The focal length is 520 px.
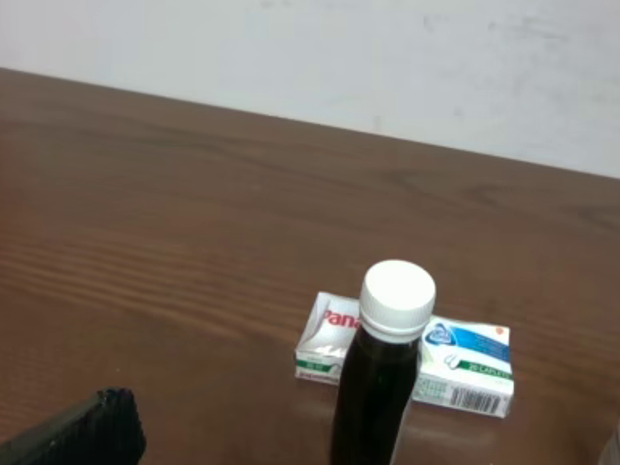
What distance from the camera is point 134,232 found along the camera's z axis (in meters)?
0.422

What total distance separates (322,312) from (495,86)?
0.373 m

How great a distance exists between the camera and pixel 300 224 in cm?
44.5

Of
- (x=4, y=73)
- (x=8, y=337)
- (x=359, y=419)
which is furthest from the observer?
(x=4, y=73)

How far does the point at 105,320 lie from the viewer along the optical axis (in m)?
0.340

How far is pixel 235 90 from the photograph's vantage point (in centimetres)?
63.3

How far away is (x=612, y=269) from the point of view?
41.8cm

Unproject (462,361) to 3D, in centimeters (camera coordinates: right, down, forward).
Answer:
(8.4, 7.1, 28.0)

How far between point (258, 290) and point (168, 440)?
0.123 meters

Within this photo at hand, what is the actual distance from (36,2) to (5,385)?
1.676ft

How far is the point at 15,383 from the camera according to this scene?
29.9 cm

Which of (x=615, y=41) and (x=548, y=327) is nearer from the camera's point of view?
(x=548, y=327)

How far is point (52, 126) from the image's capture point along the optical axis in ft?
1.867

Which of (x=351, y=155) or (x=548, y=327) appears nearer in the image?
(x=548, y=327)

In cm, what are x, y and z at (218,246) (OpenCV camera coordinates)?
(-6.8, 1.1, 41.2)

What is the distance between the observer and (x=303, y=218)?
1.485ft

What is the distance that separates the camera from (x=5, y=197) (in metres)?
0.452

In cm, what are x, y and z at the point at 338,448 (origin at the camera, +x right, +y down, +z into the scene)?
(1.4, 10.1, 24.6)

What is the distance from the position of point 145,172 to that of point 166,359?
23.6cm

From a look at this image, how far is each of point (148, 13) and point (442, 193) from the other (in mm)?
388

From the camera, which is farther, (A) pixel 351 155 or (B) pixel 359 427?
(A) pixel 351 155

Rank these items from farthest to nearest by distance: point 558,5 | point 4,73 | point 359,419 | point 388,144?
point 4,73, point 388,144, point 558,5, point 359,419

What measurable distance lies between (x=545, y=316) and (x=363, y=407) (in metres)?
0.205
